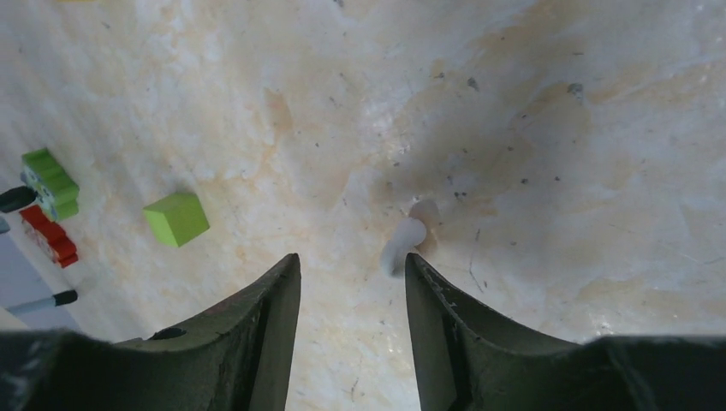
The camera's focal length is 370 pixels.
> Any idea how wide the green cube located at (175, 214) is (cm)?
roughly 3.4cm
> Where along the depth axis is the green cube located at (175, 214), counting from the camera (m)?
roughly 0.226m
